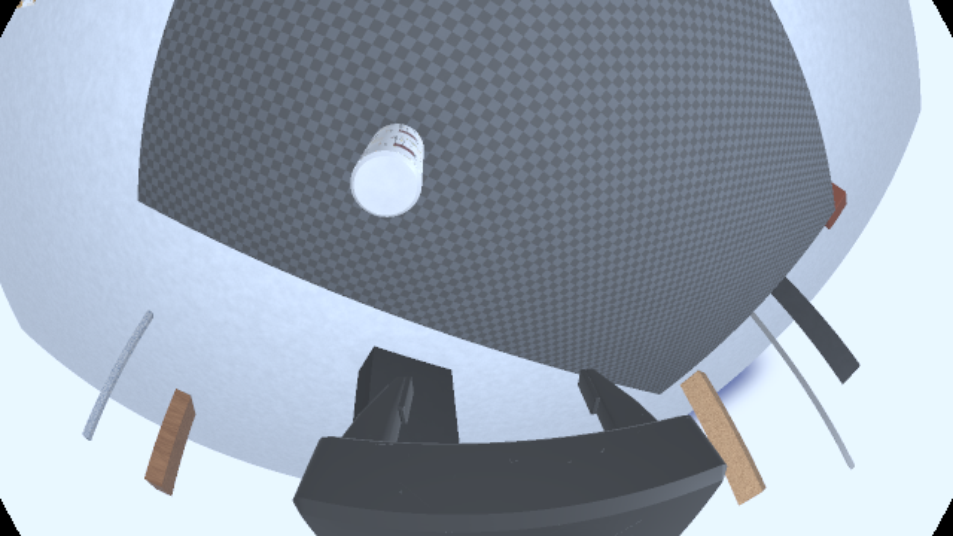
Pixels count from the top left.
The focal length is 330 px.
What is the Euclidean distance from the gripper fingertips to the can at (389, 171)? Answer: Straight-line range from the fingertips to the can at (389, 171): 21.0 centimetres.
What is the Euclidean distance from the gripper fingertips to pixel (233, 142)? Answer: Straight-line range from the fingertips to pixel (233, 142): 43.6 centimetres.
What is the Euclidean distance from the gripper fingertips to pixel (341, 267)? Answer: Straight-line range from the fingertips to pixel (341, 267): 40.1 centimetres.
What is the Euclidean distance from the gripper fingertips to pixel (283, 213)? Answer: Straight-line range from the fingertips to pixel (283, 213): 40.6 centimetres.
